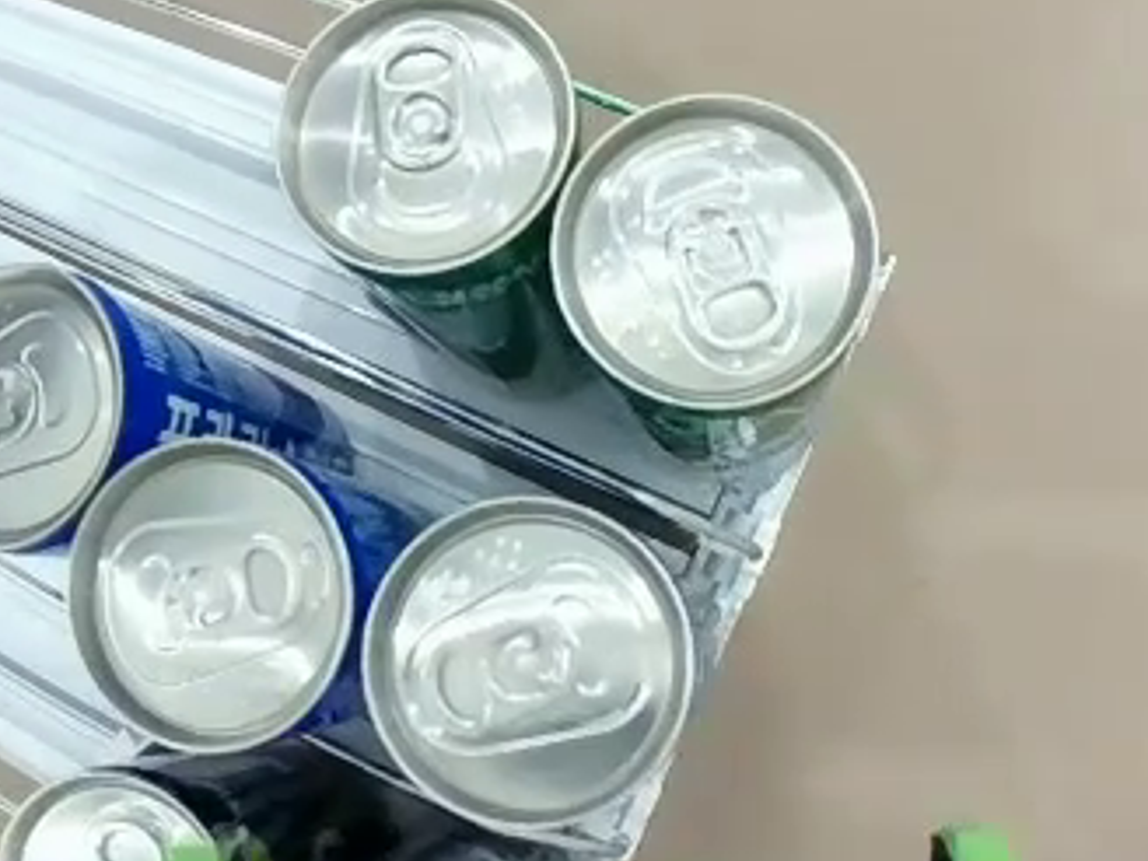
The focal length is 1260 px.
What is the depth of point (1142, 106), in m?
0.334
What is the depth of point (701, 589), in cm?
32.4
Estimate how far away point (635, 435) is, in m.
0.330
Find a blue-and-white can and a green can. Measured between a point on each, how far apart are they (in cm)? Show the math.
Blue-and-white can: at (225, 572), depth ≈ 20.0 cm
Green can: at (428, 124), depth ≈ 20.5 cm
Gap across the image ≈ 8.2 cm
Depth gap = 20.5 - 20.0 = 0.5 cm
Distance = sqrt(gap across the image^2 + depth gap^2) = sqrt(8.2^2 + 0.5^2) = 8.2 cm
